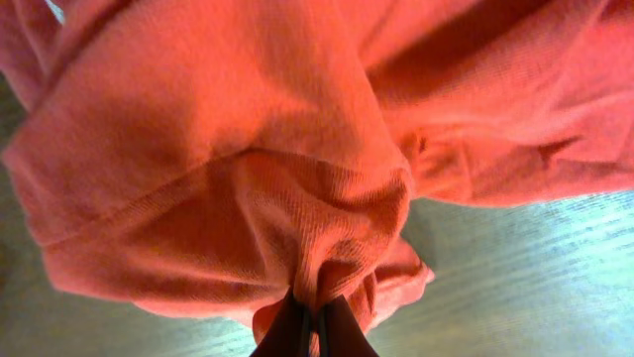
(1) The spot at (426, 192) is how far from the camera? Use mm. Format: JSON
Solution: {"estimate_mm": 127}
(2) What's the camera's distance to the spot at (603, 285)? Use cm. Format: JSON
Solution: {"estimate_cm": 15.5}
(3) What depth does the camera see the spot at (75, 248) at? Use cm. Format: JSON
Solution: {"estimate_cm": 11.6}
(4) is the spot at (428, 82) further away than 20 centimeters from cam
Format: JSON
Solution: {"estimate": false}
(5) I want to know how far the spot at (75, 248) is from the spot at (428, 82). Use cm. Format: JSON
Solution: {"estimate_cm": 13.5}
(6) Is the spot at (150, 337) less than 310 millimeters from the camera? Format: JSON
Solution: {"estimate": true}
